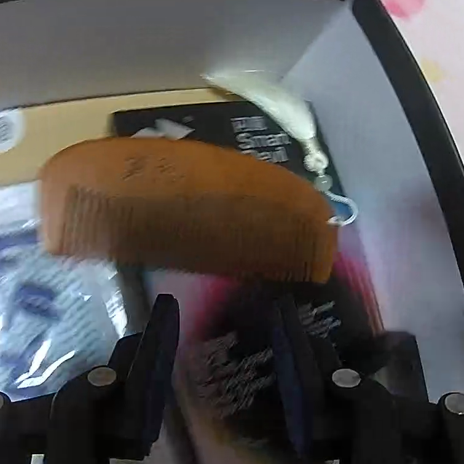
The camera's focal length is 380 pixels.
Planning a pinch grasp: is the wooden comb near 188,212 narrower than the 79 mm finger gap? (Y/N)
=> Y.
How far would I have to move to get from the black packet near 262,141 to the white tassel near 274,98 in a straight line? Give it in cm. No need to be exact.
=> About 3 cm.
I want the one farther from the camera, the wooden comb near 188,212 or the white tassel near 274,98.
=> The white tassel.
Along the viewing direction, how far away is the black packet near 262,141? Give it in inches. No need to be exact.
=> About 6 in.
